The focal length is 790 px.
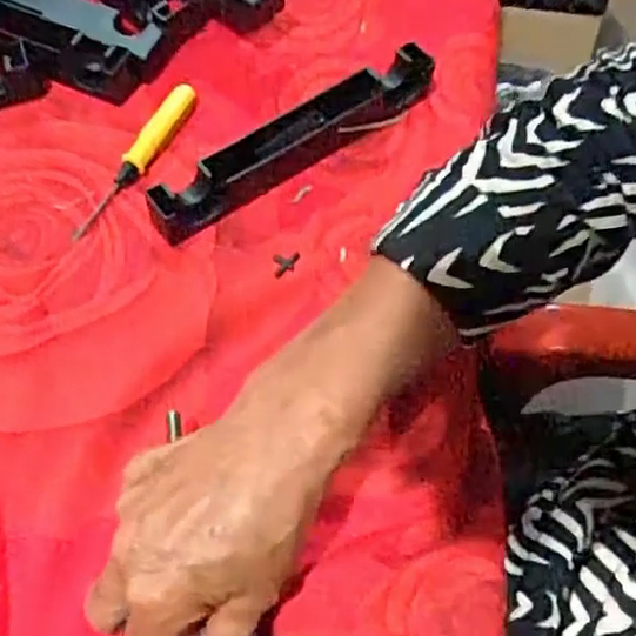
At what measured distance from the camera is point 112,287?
42.8 cm

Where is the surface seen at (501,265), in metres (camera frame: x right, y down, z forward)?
(0.071, -0.021, 0.311)

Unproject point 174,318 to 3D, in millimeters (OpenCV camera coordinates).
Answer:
(-77, 0, 417)

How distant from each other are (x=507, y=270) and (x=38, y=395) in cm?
23.7

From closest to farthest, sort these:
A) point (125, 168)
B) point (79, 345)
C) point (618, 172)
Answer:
point (618, 172) → point (79, 345) → point (125, 168)

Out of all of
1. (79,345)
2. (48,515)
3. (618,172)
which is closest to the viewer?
(618,172)

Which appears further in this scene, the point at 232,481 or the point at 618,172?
the point at 618,172

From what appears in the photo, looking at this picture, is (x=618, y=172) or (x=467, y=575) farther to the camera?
(x=467, y=575)

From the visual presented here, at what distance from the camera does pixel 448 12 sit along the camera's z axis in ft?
1.76

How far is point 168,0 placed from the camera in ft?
1.67

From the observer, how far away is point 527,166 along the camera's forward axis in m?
0.32

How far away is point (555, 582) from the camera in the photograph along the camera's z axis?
14.86 inches

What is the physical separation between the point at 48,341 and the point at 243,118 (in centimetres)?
20.3

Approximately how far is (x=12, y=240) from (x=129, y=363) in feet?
0.37

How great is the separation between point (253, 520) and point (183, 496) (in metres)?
0.03

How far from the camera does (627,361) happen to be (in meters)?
0.45

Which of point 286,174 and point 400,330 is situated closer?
point 400,330

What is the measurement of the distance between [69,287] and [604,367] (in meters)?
0.30

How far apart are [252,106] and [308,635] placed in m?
0.33

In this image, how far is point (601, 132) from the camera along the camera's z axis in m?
0.31

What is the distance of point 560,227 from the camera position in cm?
31.9

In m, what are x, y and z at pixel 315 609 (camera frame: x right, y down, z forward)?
(-0.001, 0.131, 0.352)

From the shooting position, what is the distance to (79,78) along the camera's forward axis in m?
0.49
